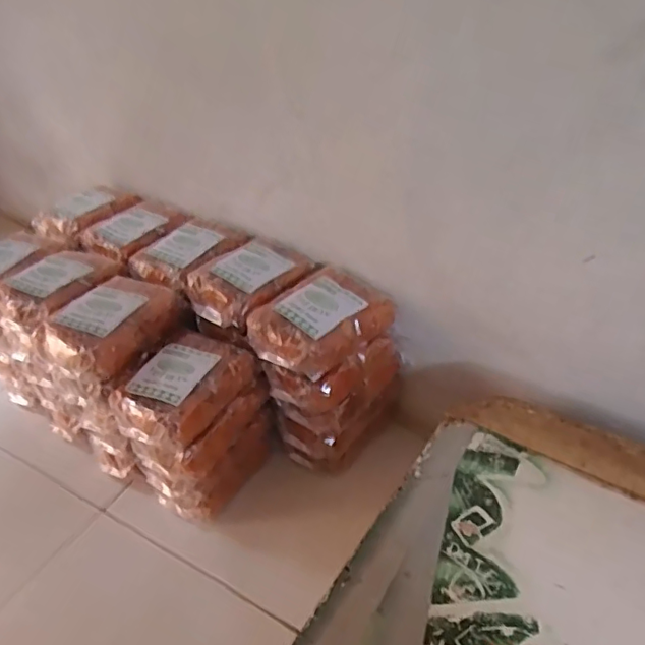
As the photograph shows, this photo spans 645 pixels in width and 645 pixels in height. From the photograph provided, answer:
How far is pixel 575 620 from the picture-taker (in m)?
0.545

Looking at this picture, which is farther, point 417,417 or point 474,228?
point 417,417

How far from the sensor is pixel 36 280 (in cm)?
88.5

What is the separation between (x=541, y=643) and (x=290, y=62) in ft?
2.312

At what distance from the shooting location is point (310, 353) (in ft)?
2.421

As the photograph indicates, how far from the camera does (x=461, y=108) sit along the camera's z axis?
1.989 feet

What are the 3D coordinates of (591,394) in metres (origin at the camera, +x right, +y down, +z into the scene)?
(0.322, 0.086, 0.683)

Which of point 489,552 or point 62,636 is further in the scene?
point 62,636

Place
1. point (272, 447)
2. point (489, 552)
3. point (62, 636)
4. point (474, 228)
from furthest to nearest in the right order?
point (272, 447), point (62, 636), point (474, 228), point (489, 552)

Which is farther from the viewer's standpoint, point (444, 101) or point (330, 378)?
point (330, 378)

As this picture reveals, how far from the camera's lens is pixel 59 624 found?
76.4 centimetres

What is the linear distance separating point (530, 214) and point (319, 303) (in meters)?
0.295

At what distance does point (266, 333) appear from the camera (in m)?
0.770

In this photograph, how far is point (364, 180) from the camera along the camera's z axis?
74.7cm

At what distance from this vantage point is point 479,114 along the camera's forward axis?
1.957 ft

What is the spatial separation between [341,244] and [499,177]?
0.920 ft

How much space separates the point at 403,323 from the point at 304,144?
0.949 ft

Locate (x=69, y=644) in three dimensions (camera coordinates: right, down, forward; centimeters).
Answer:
(-33.2, 42.3, 74.9)

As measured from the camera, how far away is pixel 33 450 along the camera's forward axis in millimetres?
1095

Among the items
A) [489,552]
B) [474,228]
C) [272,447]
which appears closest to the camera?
[489,552]

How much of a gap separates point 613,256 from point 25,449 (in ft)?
3.458

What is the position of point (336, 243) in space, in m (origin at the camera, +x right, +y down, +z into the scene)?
(0.020, -0.117, 0.849)

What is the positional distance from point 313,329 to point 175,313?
0.246m
